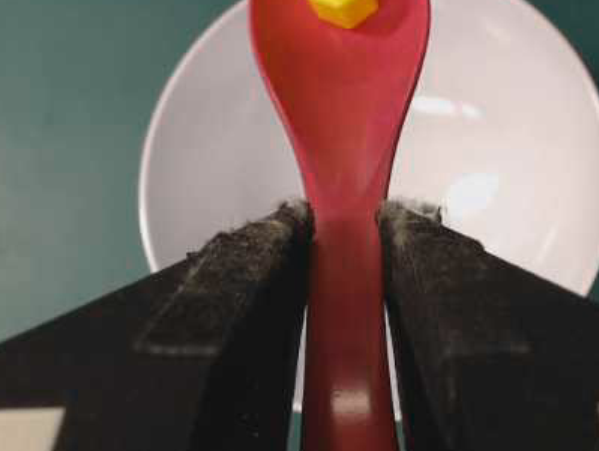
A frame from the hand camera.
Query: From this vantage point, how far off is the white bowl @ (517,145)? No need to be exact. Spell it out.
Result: thirty-five centimetres
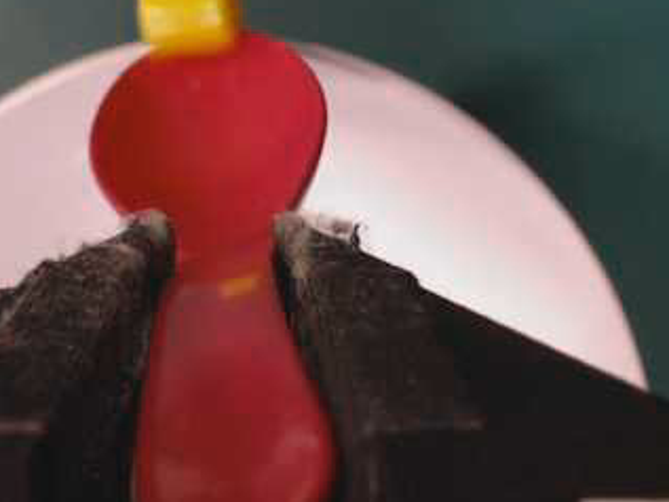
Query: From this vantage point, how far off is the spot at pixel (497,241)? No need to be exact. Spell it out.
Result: twenty-six centimetres
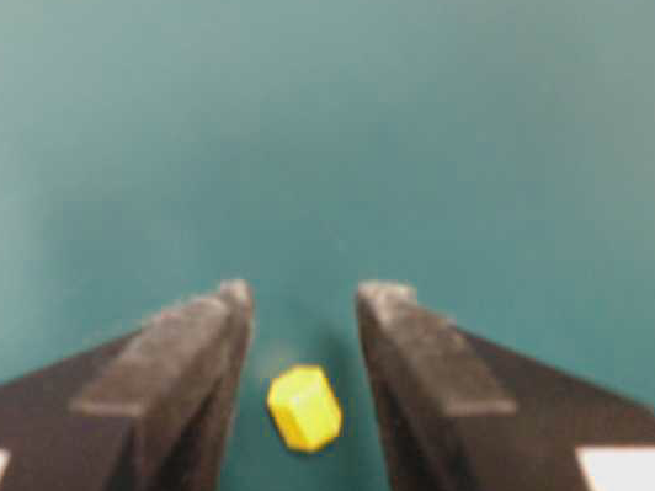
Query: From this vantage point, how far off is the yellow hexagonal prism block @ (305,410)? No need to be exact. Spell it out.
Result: eighteen centimetres
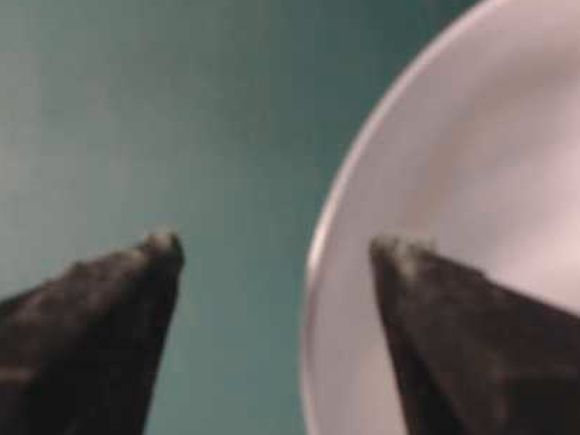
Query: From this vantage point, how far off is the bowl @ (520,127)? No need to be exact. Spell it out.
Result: twenty-two centimetres
